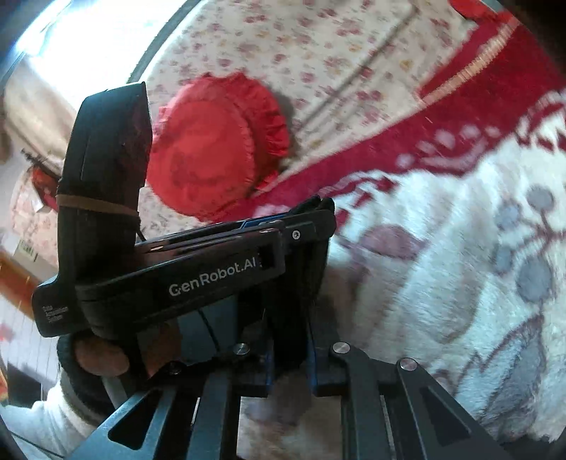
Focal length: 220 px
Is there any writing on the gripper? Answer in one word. Yes
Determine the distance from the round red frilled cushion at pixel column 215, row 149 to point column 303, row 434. 465 mm
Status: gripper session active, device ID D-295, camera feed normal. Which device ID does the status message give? The device ID is D-295.
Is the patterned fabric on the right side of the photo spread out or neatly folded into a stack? It is spread out, with some wrinkles.
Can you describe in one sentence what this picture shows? A black gripper is held over patterned fabric in cream, red and white, with a round red frilled cushion lying behind it.
